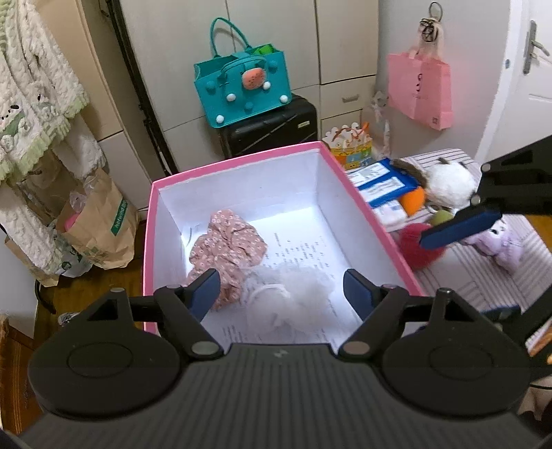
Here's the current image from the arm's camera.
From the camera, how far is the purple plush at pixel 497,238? 25.4 centimetres
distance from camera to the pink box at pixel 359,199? 22.6 centimetres
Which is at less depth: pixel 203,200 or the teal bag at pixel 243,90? pixel 203,200
